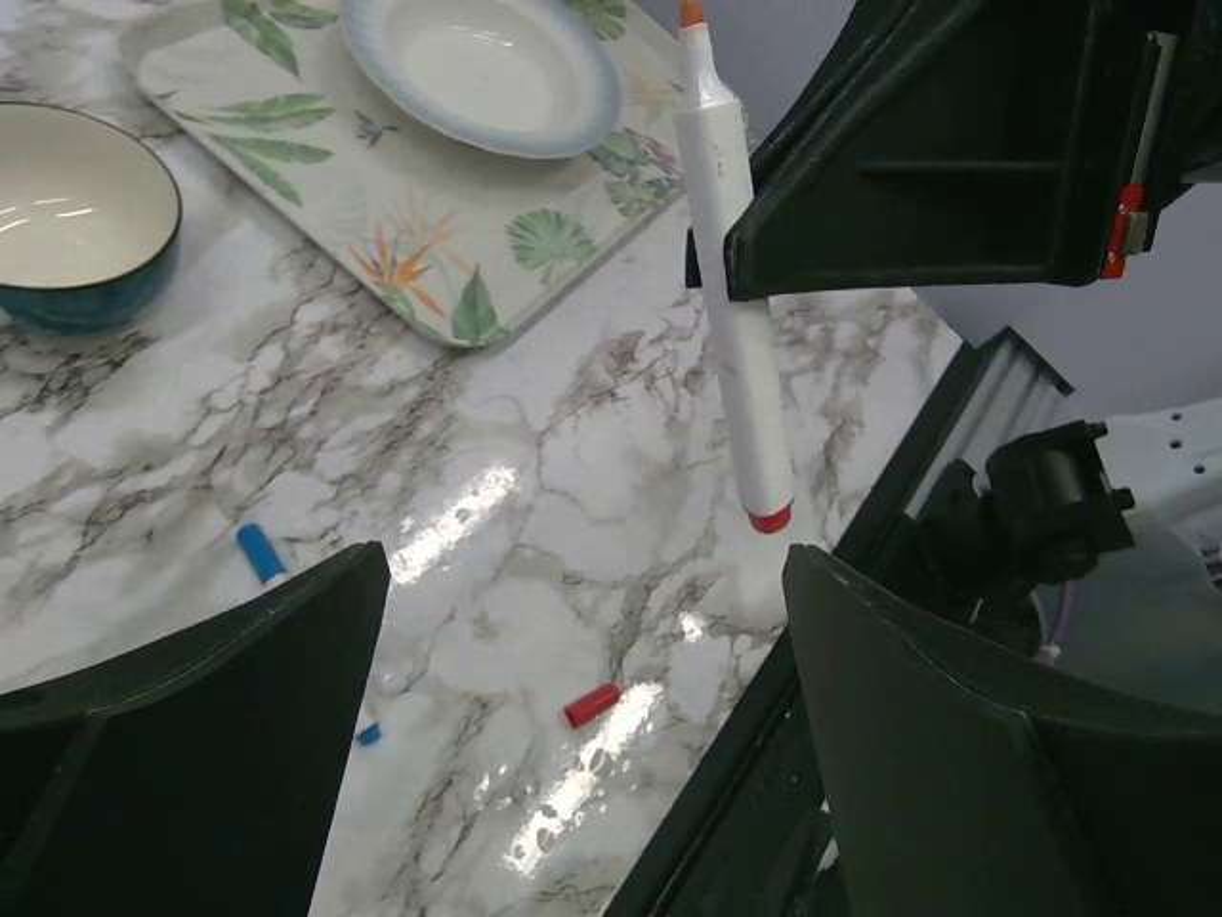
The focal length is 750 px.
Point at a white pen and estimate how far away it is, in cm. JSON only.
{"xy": [711, 128], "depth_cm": 13.7}
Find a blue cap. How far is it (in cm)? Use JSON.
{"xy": [252, 539], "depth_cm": 36.8}
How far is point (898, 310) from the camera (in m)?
0.70
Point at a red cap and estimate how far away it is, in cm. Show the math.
Pixel: (587, 707)
Edge pixels: (567, 720), (620, 690)
Span in pixels = sqrt((620 - 567)^2 + (720 - 690)^2) = 61 px
Physical span ≈ 3.4 cm
Depth = focal length * physical span / span in pixels = 750 * 3.4 / 61 = 41.8 cm
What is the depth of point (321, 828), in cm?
11.8
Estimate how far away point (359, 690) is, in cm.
13.6
